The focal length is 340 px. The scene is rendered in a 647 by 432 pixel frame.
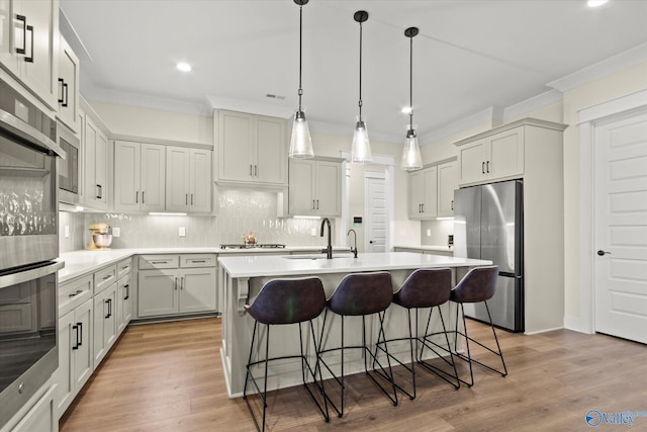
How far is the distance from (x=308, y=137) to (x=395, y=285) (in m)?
1.40

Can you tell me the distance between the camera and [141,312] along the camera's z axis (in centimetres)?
401

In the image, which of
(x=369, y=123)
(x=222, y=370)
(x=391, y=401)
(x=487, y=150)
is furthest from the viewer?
(x=369, y=123)

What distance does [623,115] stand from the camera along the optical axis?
139 inches

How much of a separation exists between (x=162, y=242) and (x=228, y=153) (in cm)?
154

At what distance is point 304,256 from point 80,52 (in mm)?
2997

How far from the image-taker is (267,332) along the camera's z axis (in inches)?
89.7

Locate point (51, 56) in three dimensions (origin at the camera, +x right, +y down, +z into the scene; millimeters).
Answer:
(-1219, -715, 1504)

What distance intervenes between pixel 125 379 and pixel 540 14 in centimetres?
439

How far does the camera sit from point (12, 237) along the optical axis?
1051 mm

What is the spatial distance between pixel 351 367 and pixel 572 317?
2.94 meters

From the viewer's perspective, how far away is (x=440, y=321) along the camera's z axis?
3.10 metres

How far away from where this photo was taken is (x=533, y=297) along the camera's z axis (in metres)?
3.81

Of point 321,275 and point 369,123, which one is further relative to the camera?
point 369,123

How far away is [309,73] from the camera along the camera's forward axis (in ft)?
12.5

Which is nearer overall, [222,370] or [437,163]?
[222,370]

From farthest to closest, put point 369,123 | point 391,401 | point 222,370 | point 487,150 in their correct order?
1. point 369,123
2. point 487,150
3. point 222,370
4. point 391,401

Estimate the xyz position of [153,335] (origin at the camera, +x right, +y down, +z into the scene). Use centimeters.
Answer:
(-184, 129, 364)

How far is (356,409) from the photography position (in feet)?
7.10

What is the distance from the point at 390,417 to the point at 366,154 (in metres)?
1.86

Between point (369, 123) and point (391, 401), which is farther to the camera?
point (369, 123)

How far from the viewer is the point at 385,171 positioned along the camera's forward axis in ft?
20.7

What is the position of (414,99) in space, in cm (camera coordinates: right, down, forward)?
(124, -158, 457)
